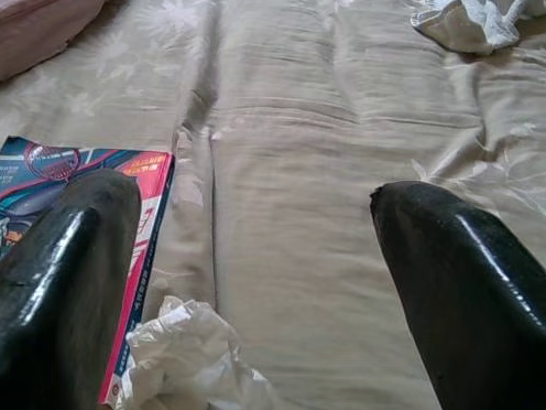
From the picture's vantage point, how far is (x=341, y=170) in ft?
1.36

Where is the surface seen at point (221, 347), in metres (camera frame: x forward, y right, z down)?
(0.232, -0.027, 0.074)

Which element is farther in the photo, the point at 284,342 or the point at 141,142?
the point at 141,142

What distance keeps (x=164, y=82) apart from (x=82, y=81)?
0.09 meters

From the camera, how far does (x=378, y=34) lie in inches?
22.96

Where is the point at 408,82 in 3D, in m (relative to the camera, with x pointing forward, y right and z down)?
(0.523, 0.160, -0.145)

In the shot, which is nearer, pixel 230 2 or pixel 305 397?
pixel 305 397

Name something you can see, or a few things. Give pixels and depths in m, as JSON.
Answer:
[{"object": "crumpled tissue", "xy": [181, 360], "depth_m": 0.237}]

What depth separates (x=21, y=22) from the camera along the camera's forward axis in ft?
1.47

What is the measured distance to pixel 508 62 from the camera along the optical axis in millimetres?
570

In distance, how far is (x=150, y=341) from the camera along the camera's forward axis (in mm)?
236

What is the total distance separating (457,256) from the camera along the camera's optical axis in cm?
7.1

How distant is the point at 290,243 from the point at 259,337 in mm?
83

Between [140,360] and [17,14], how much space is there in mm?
404

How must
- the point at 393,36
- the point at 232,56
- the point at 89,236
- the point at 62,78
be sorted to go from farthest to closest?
the point at 393,36
the point at 232,56
the point at 62,78
the point at 89,236

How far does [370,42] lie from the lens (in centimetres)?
56.8

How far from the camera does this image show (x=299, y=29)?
1.880 feet

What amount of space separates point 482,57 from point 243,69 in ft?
1.02
